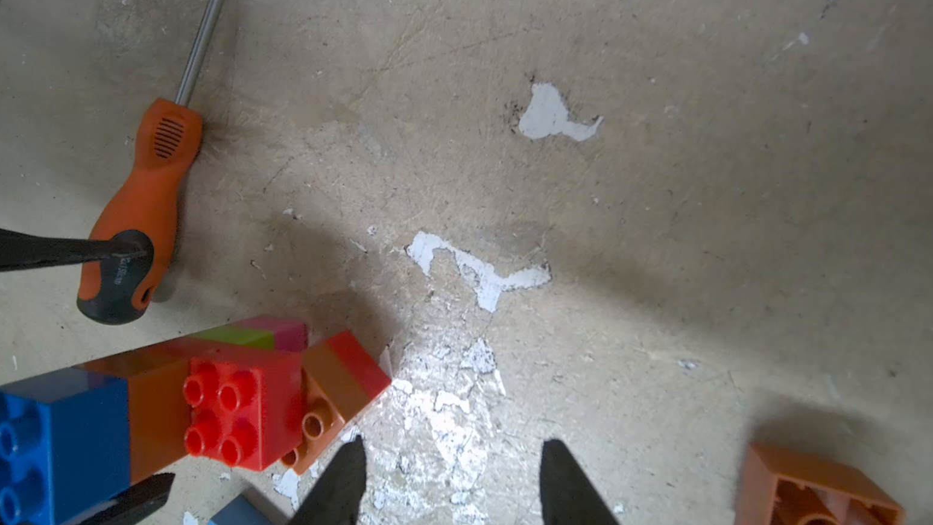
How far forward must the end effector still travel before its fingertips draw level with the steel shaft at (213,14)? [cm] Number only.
15.9
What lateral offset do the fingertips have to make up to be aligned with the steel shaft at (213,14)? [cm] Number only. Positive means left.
11.8
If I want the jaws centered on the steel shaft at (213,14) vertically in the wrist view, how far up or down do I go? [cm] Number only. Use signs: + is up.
8.8
